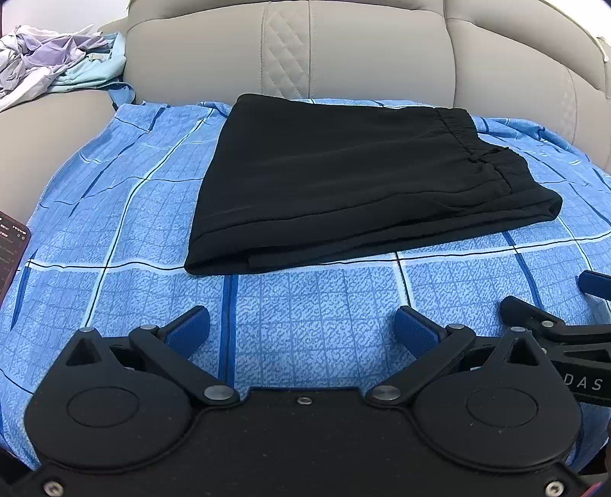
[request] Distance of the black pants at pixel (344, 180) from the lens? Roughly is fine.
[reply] 0.21 m
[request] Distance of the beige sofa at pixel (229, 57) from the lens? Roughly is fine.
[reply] 0.41 m
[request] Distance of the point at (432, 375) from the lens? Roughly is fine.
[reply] 0.07 m
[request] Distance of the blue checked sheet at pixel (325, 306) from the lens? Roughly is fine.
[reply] 0.15 m
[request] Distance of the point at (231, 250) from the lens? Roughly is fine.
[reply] 0.15 m
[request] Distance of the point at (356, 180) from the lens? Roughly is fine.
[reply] 0.21 m
